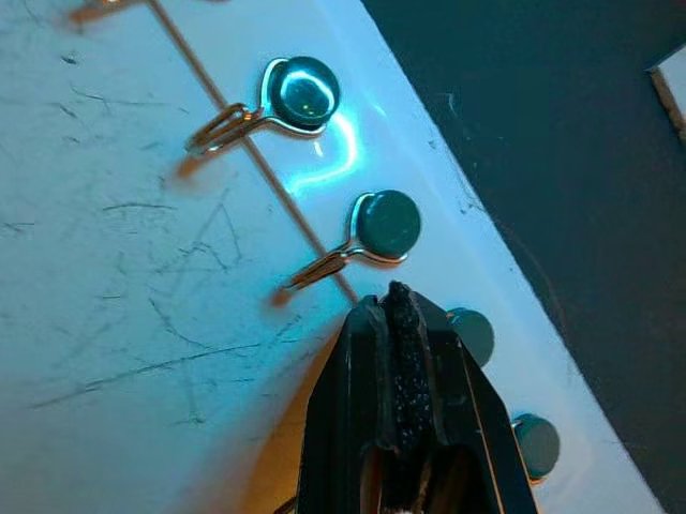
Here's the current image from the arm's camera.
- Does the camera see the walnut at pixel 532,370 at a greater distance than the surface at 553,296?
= Can't see any walnut
- Estimate the real-world distance between the surface at 568,153 and the surface at 459,115. Answer in centimeters. No need to be exact.
= 5
- Find a hook. Give the pixel, then the depth in centimeters.
= 381,229, 12 cm
